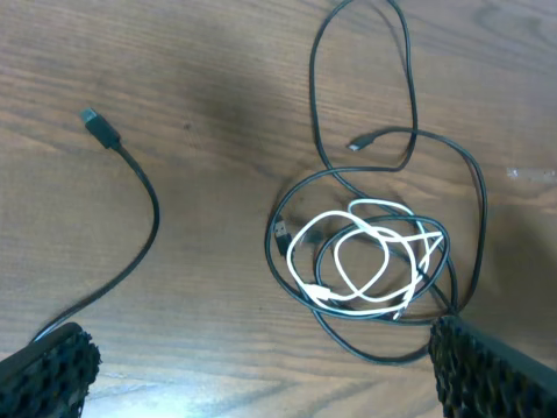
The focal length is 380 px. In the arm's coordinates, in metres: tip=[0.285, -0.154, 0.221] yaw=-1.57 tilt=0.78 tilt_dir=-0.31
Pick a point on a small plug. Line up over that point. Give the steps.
Small plug: pixel (97, 121)
Where the gripper would land: (177, 324)
Gap right in the picture ≈ -0.080 m
Gap up in the picture ≈ 0.166 m
Picture right, in the arm's axes = (cos(yaw), sin(yaw)) = (cos(-1.57), sin(-1.57)) = (0.001, -1.000)
Picture up, in the arm's axes = (-sin(yaw), cos(yaw)) = (1.000, 0.001)
Move = gap right × picture right + gap up × picture up = -0.080 × (0.001, -1.000) + 0.166 × (1.000, 0.001) = (0.166, 0.080) m
Target = tip + move = (0.285, -0.154) + (0.166, 0.080) = (0.451, -0.074) m
Length of the move = √(0.166² + 0.080²) = 0.184 m
Lined up before moving (within 0.02 m)? 0.184 ≥ 0.02, so no
